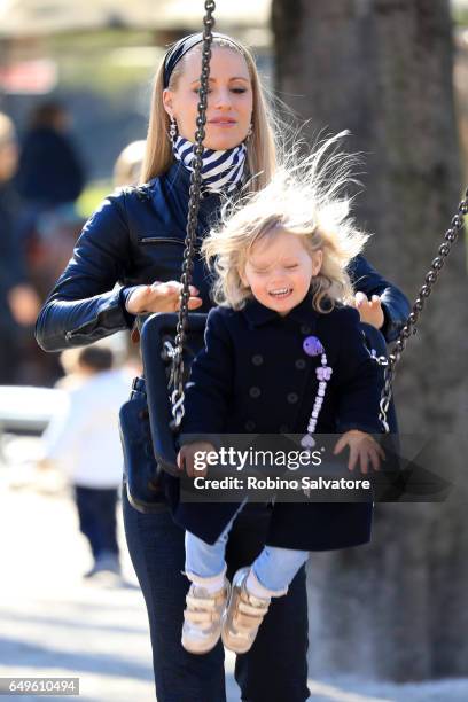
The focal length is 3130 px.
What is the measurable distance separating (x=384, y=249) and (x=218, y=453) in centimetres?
448

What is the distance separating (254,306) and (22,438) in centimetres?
1439

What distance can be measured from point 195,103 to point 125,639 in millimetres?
5502

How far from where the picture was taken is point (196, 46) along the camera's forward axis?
6.55 m

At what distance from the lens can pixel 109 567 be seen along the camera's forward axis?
13.9 metres

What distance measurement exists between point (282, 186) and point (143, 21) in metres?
14.8

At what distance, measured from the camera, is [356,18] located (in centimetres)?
1009

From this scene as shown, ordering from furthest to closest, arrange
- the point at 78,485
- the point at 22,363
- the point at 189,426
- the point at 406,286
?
the point at 22,363 → the point at 78,485 → the point at 406,286 → the point at 189,426

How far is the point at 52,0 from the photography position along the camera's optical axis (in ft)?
71.5

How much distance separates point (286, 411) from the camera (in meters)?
5.75

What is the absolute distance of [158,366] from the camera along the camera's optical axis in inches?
230

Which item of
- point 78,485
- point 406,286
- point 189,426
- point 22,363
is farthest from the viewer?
point 22,363

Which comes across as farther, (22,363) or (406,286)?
(22,363)

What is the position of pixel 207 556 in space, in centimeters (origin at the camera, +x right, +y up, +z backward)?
(-5, -38, -585)

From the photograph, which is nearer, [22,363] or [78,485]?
[78,485]

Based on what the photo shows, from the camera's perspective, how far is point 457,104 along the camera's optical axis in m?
10.6

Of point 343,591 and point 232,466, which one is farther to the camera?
point 343,591

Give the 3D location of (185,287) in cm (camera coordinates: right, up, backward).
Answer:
(-9, 12, -568)

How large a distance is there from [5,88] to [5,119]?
9.64m

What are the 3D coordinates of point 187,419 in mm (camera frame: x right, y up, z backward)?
(-85, -124, -5699)

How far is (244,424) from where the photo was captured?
5.76 meters

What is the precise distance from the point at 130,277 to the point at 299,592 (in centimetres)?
78

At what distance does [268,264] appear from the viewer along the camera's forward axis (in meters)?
5.72
